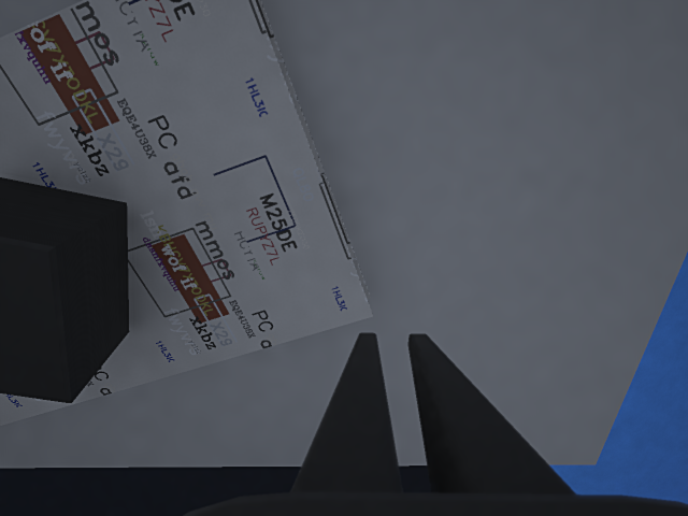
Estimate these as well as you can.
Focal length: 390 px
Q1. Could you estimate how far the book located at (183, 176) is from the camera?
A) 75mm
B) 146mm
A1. B

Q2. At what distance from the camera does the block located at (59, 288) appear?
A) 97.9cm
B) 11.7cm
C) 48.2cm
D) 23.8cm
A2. B

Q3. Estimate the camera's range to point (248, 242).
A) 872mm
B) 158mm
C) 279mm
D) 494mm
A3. B

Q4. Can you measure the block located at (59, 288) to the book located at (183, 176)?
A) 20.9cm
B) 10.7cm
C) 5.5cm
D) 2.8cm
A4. C

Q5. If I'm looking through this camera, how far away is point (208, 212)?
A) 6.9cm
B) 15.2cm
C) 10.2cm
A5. B

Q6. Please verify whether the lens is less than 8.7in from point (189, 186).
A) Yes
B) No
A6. A

